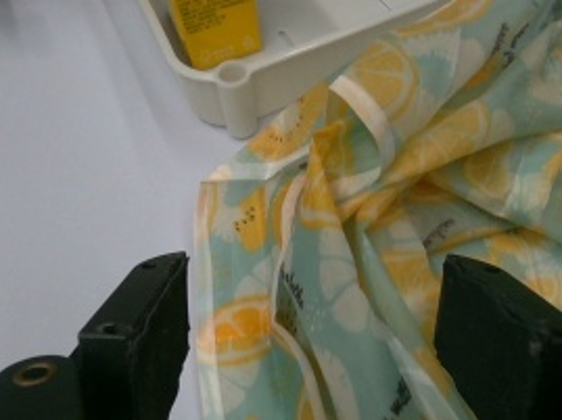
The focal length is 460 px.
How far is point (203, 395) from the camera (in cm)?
16.8
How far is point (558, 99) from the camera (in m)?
0.186
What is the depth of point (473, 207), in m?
0.187
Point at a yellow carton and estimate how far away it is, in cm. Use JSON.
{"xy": [216, 24], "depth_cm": 23.2}
